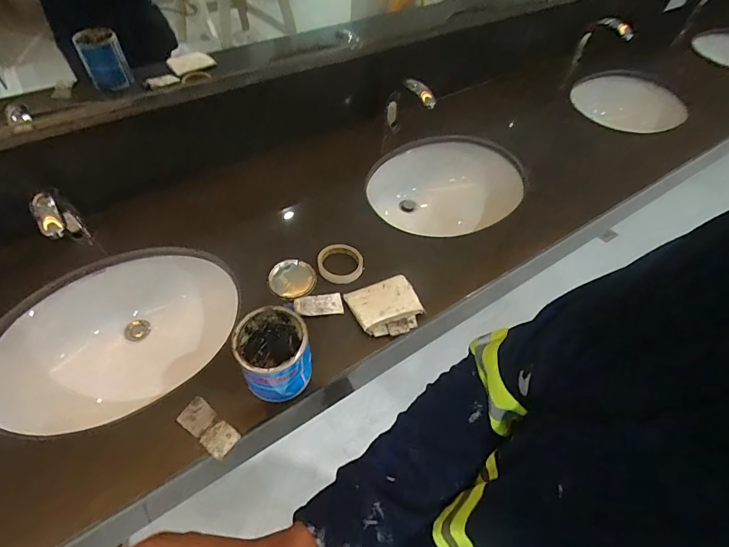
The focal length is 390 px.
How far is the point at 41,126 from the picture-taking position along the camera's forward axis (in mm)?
766

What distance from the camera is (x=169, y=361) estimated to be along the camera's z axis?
2.872 feet

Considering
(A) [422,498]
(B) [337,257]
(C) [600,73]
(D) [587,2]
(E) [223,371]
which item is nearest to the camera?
(A) [422,498]

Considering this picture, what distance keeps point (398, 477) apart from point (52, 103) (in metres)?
1.374

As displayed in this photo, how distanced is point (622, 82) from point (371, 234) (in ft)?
3.819

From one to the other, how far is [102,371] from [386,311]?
0.624 meters

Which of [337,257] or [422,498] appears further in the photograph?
[337,257]

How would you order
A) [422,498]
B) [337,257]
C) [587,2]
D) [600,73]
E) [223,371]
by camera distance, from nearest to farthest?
[422,498], [223,371], [337,257], [587,2], [600,73]

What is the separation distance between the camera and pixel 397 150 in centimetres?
111.1

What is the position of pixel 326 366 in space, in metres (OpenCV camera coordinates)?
(-0.067, 0.163, 0.692)

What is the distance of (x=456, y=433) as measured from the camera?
0.344m

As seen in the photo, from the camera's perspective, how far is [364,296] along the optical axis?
0.765 meters

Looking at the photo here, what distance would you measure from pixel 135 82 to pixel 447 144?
3.060ft

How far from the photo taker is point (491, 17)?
130.7 cm

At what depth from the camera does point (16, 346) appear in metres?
0.771

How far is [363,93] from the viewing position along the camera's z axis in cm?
121.2

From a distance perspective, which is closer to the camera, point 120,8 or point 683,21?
point 120,8

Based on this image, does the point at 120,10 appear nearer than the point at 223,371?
No

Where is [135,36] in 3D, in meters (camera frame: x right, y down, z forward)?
(-0.769, -0.794, 1.322)

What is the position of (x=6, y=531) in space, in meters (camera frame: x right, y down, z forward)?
(-0.610, 0.440, 0.672)

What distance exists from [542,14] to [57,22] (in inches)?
62.31

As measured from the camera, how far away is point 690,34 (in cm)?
167.9

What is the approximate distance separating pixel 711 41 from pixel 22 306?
2.229 m
